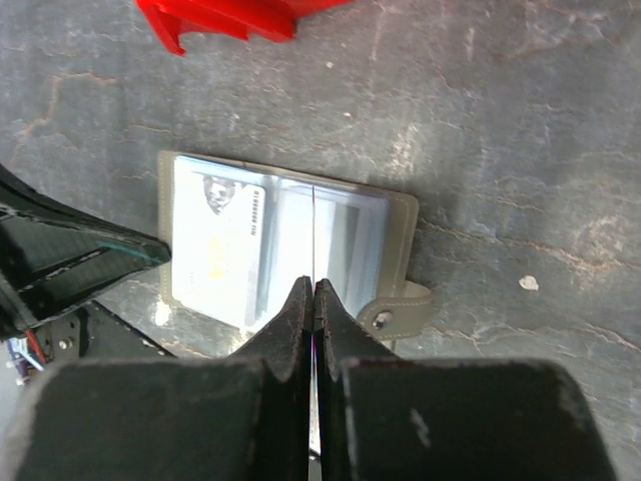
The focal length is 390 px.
the point at x=639, y=147 distance from viewpoint = 14.0 cm
the card holder @ x=401, y=230 depth value = 18.5 cm
distance the card holder @ x=401, y=230 to the point at x=639, y=147 = 9.3 cm
the point at x=147, y=72/the point at x=231, y=67 farther from lens = the point at x=147, y=72
estimated 3D distance, the point at x=619, y=216 to the point at x=119, y=244 = 25.1 cm
the point at x=619, y=216 z-depth = 14.6 cm
the point at x=119, y=244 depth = 23.7 cm
